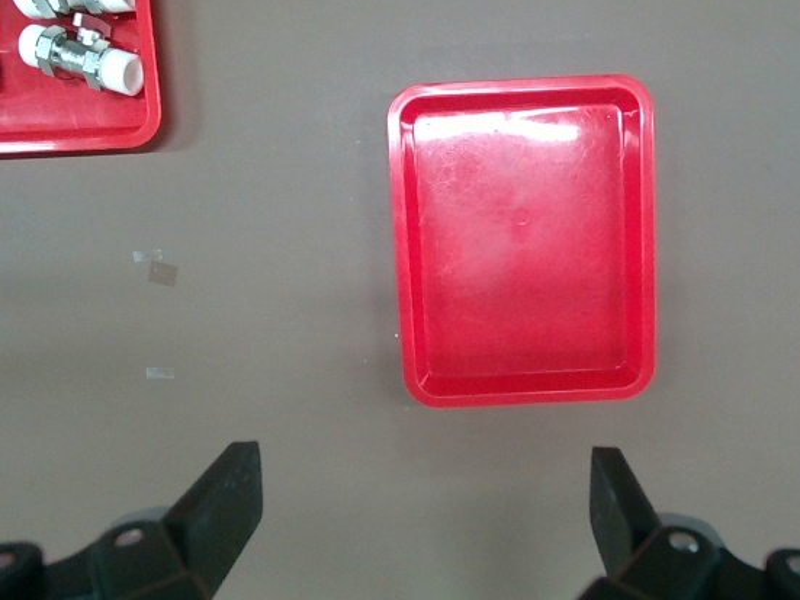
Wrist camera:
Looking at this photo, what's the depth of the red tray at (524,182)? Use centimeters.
59.1 cm
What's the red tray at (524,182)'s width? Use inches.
10.2 in
